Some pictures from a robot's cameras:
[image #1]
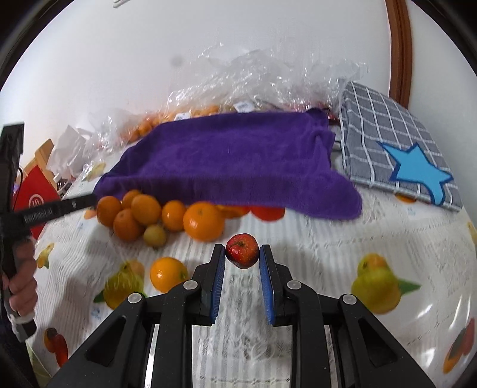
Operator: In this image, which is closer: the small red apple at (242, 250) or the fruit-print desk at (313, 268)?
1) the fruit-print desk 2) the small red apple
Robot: 2
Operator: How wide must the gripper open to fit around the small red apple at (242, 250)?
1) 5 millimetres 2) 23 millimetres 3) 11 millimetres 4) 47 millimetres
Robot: 2
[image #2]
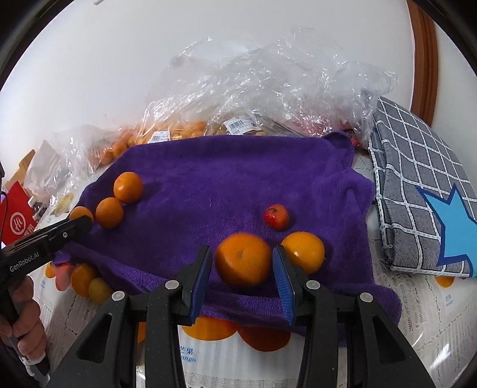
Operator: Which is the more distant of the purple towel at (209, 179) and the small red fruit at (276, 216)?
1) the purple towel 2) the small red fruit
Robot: 1
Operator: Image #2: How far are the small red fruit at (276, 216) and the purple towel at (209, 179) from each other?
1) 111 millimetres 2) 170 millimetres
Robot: 1
